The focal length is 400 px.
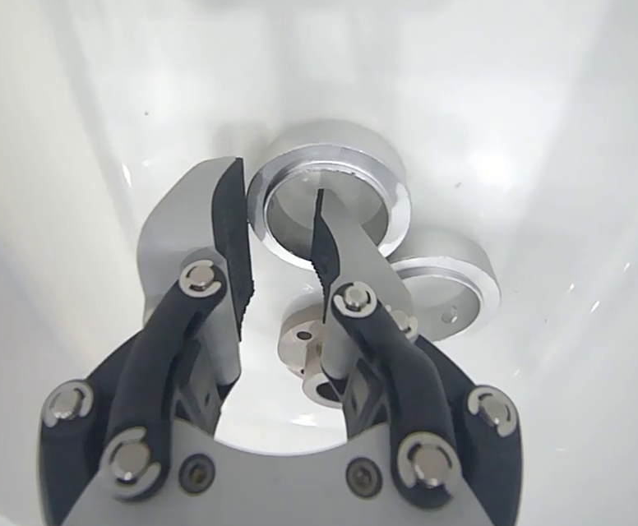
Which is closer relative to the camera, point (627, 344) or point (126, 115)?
point (126, 115)

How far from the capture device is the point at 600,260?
0.466ft

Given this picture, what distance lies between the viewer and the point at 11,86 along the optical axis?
0.108m

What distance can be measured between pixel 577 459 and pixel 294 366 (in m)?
0.193

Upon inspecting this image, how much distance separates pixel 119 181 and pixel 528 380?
0.199m

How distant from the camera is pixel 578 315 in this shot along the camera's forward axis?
0.534 ft

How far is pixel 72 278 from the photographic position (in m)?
0.176

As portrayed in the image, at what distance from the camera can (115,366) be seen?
8.0 centimetres

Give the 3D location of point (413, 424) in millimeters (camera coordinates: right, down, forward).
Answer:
(16, 27, 71)

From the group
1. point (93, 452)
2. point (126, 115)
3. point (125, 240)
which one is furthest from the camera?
point (125, 240)

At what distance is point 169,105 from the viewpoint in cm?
11.0

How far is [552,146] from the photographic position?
11.2cm

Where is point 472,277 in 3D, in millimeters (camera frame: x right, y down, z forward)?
(50, 4, 134)

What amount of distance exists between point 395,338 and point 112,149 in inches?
4.22

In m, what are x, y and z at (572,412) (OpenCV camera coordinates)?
(0.127, 0.075, 0.216)

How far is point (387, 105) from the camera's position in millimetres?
106

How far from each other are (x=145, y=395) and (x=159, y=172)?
0.084 metres

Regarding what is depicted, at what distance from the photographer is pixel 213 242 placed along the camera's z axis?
3.55 inches

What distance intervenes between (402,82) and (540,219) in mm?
66

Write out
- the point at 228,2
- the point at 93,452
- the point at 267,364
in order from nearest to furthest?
1. the point at 93,452
2. the point at 228,2
3. the point at 267,364

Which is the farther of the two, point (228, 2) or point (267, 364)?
point (267, 364)

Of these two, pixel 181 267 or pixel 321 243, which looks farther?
pixel 321 243

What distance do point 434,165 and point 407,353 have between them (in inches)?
2.45
